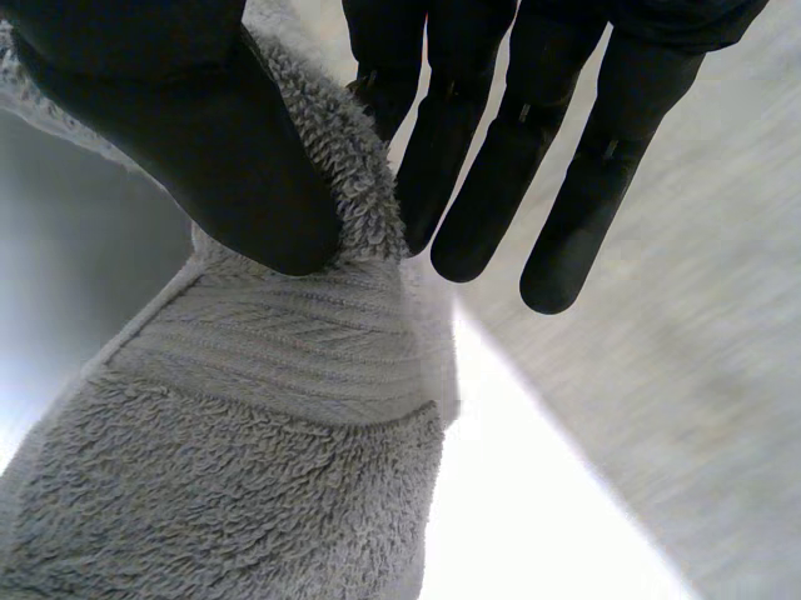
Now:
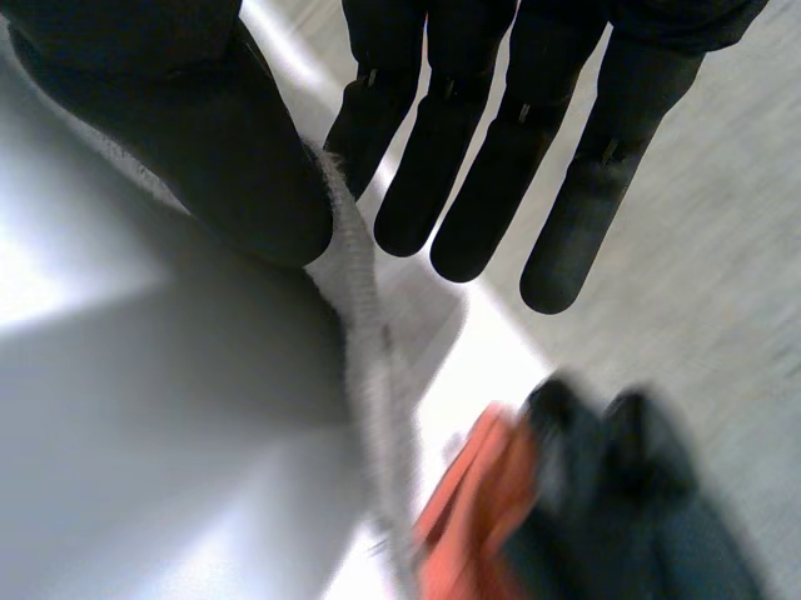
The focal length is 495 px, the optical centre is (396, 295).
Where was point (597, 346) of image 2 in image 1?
[744, 541]
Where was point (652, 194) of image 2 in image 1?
[791, 366]
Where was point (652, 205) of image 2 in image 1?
[793, 379]
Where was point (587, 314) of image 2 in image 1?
[725, 500]
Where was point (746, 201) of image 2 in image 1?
out of view
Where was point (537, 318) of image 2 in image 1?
[662, 500]
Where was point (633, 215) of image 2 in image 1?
[770, 389]
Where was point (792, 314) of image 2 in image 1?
out of view
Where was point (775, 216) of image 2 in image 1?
out of view
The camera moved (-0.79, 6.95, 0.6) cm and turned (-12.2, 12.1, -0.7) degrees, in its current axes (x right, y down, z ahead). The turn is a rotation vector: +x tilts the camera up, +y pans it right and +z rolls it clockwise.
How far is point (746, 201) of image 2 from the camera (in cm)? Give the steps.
Same point in image 1: out of view, so can't triangulate
Depth ~ 47.7 cm
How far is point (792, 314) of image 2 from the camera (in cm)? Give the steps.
Same point in image 1: out of view, so can't triangulate
Depth ~ 48.8 cm
